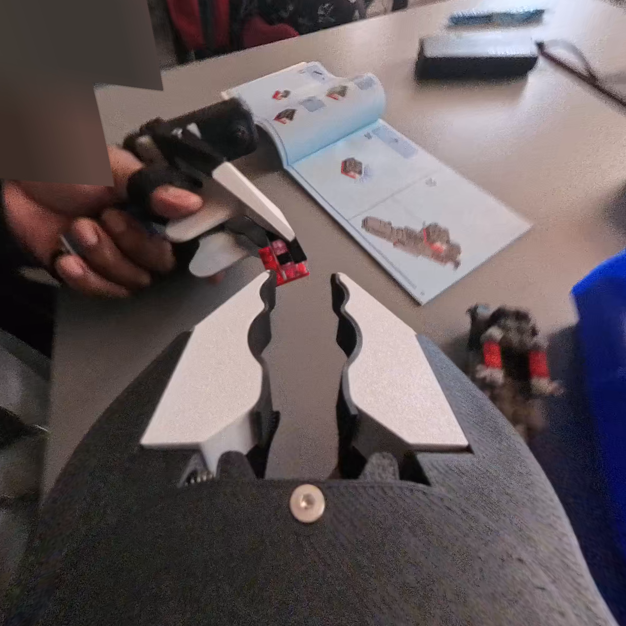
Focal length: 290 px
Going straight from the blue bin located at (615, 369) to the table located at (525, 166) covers 21.8 centimetres.
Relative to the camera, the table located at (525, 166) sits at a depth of 27.6 centimetres.
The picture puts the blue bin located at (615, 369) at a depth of 14.8 centimetres.
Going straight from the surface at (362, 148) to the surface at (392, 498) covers 32.4 centimetres.
